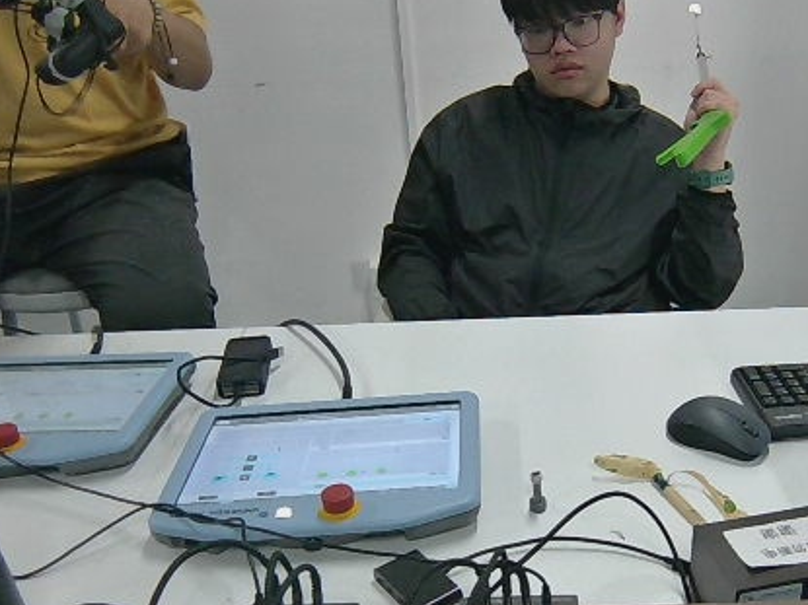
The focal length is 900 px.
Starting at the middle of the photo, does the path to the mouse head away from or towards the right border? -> Towards.
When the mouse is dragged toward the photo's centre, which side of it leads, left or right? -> Left.
